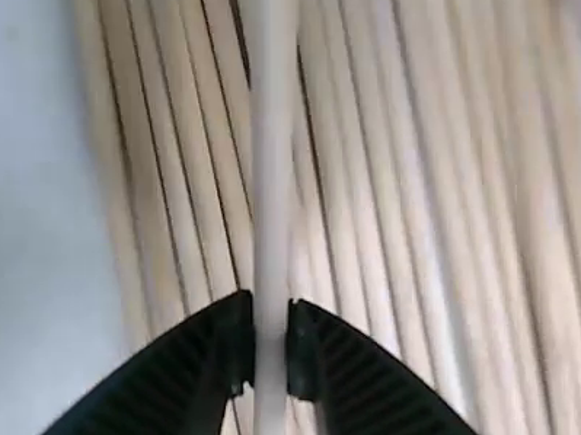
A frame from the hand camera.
1. I need to know if the others at (428,173) is closer than 40 cm to the camera. (Y/N)
Y
2. Estimate the camera's range to point (408,134). Reply in plain English.
It's 14.7 cm away.
3. Let me know the depth of point (13,341). Reply in plain English.
Close to 14.8 cm.
4. How far would I have to move to get from the others at (428,173) to point (13,341) in a straight line? Reply in plain English.
Close to 10.1 cm.
5. Find out if point (556,332) is farther than 30 cm from the camera
(Y/N)
N
6. What's the z-distance of point (134,168) from the camera? Reply in plain English.
Somewhere near 14.4 cm.
7. How far is it from point (556,332) over to point (527,274)? Reply in plain English.
That's roughly 1.5 cm.
8. Which has the larger distance to the camera, point (219,325) or point (524,122)? Reply in plain English.
Looks like point (524,122).
